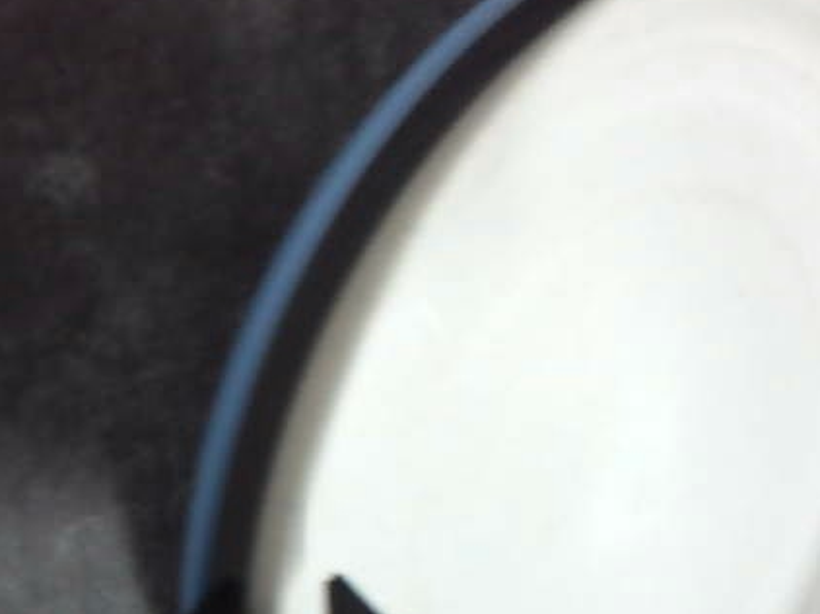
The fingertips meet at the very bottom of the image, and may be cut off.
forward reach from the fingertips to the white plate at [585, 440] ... 3 centimeters
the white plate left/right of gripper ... right
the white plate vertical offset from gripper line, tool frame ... 1 centimeter up
